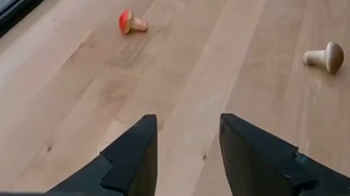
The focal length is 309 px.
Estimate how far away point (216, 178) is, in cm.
24.5
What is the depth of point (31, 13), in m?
0.431
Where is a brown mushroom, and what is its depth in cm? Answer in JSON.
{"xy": [326, 57], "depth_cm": 29.7}
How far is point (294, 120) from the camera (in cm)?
27.4
